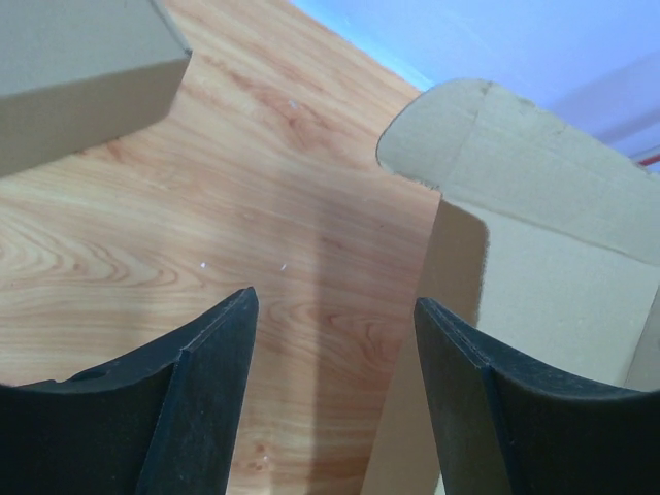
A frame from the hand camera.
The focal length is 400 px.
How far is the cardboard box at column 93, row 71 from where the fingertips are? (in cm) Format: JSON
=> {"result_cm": 17.4}
